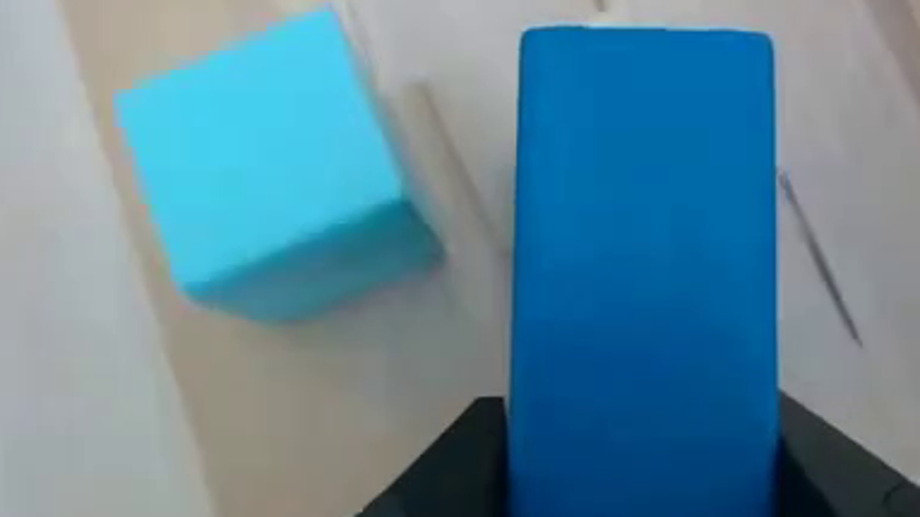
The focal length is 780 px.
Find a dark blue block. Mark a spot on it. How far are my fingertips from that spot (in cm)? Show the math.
Where the fingertips would meet: pixel (602, 424), depth ≈ 10.9 cm
Dark blue block: pixel (642, 270), depth ≈ 7.8 cm
Forward = object depth - fingertip depth = 7.8 - 10.9 = -3.1 cm
Right of the fingertips ≈ 0.1 cm
Down from the fingertips ≈ -2.1 cm
Straight-line distance = √(forward² + right² + down²) = √((-3.1)² + 0.1² + (-2.1)²) = 3.7 cm
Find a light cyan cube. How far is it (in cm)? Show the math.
Position in the image: (267, 162)
Opposite edges: (159, 228), (384, 131)
Size in the image = √((384 - 159)² + (228 - 131)²) = 245 px
Real size ≈ 2.9 cm
Depth = focal length × real size / size in the image = 780 × 2.9 / 245 = 9.2 cm
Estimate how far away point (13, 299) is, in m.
0.121
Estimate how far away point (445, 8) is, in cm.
12.5
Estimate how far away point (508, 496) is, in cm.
7.8
